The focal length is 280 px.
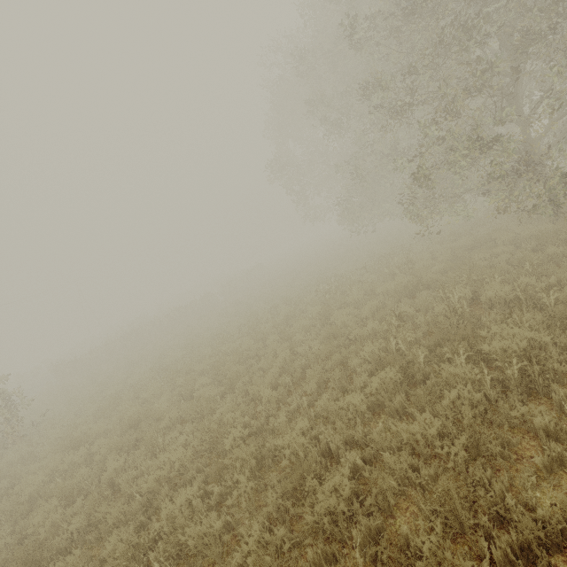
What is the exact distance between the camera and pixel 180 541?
388 centimetres

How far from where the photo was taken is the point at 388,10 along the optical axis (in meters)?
9.85

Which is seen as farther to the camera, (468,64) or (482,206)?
(482,206)

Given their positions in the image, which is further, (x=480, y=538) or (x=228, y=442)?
(x=228, y=442)

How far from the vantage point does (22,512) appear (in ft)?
21.7

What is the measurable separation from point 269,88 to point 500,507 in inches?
1064

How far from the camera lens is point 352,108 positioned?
1539 cm

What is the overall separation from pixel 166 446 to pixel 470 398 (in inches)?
250

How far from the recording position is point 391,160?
46.9ft

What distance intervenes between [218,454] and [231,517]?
1.60 m

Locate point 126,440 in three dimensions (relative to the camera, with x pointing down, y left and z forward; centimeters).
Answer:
(423, 423, 762)

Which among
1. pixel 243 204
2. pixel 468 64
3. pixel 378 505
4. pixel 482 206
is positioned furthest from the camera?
pixel 243 204

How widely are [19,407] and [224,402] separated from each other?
2094cm

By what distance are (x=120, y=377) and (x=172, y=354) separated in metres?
3.26

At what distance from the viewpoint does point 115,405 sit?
11.0 metres

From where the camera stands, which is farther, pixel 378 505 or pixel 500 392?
pixel 500 392

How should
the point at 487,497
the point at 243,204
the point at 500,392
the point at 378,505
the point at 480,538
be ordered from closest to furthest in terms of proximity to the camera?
the point at 480,538
the point at 487,497
the point at 378,505
the point at 500,392
the point at 243,204

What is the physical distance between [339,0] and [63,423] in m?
21.7

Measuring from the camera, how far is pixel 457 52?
749cm

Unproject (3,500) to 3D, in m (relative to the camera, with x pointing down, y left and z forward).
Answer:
(5.48, 7.04, 7.14)

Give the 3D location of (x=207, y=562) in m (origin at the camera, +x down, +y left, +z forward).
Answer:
(3.93, 1.07, 3.99)

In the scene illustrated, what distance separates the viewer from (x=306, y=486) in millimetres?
3652

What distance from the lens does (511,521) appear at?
9.75 ft
